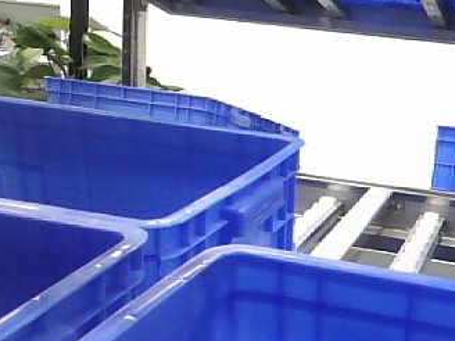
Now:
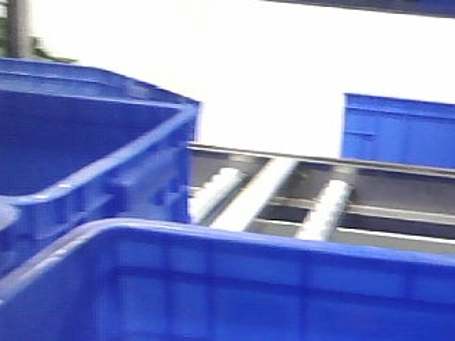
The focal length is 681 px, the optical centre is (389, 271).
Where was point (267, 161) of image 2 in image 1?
[362, 191]
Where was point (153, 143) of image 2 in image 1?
[265, 172]
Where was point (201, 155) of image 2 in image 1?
[302, 184]
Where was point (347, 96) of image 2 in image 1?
[440, 128]
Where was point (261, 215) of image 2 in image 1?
[357, 243]
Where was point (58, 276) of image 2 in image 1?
[185, 298]
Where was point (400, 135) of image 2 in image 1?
out of view
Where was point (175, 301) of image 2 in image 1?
[285, 326]
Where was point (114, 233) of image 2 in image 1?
[234, 258]
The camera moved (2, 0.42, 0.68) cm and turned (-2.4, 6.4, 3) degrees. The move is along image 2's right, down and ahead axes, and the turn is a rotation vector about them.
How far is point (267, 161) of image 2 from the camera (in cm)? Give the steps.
Same point in image 1: (362, 191)
Lens distortion: small
Without the rotation = (362, 191) rotated by (2.4, -6.4, -3) degrees = (280, 164)
Disparity in x = 280 - 267 = 13 px
Pixels from centre = 280 - 389 = -109 px
Depth = (focal length × move right - pixels from centre × move ahead) / disparity = (681 × 2 - (-109) × 0.68) / 13 = (1362 - (-74.12)) / 13 = 1436.12 / 13 = 110.5 cm
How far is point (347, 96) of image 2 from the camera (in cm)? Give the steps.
Same point in image 1: (440, 128)
Lens distortion: small
Without the rotation = (440, 128) rotated by (2.4, -6.4, -3) degrees = (356, 98)
Disparity in x = 356 - 347 = 9 px, too small to triangulate
Depth ≈ 146.9 cm
